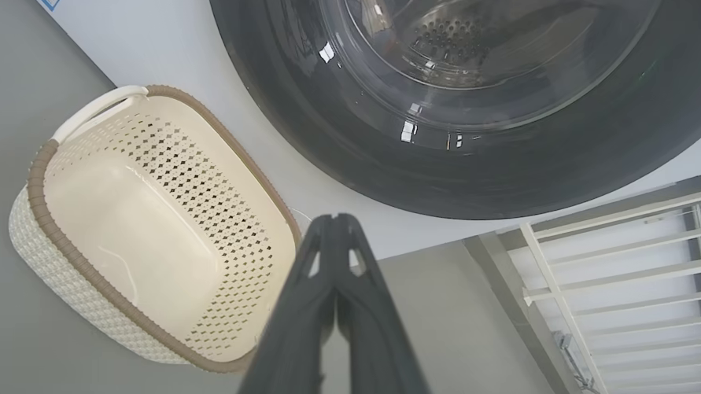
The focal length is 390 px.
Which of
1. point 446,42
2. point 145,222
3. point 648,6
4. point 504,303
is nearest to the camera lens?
point 648,6

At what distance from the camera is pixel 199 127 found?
17.57 inches

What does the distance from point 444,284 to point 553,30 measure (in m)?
0.969

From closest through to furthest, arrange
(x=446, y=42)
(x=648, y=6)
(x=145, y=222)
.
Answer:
1. (x=648, y=6)
2. (x=446, y=42)
3. (x=145, y=222)

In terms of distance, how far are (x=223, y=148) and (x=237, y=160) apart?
2.3 cm

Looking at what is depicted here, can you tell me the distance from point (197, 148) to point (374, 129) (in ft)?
0.740

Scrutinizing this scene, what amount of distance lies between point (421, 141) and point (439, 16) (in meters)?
0.125

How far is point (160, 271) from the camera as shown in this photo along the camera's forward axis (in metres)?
0.483

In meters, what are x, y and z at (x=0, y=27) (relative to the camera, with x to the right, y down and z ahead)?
(-0.396, -0.189, 0.392)

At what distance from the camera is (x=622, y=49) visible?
0.997ft

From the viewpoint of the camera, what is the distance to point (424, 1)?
0.342 m

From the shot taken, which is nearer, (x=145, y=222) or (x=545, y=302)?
(x=145, y=222)

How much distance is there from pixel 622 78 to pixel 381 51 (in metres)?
0.217

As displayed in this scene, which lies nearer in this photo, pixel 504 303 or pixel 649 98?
pixel 649 98

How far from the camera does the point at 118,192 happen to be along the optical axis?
1.529ft

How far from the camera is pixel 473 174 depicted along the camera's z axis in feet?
1.277

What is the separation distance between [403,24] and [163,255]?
404 mm

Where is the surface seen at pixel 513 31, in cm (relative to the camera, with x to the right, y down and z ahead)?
(15.0, -15.1, 33.4)

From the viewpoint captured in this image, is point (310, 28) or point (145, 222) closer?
point (310, 28)

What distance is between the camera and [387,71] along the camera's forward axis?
1.290ft

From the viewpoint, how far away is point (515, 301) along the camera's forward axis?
153.3 centimetres

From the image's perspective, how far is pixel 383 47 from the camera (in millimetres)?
379

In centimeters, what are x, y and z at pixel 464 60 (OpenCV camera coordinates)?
(11.4, -13.5, 36.7)
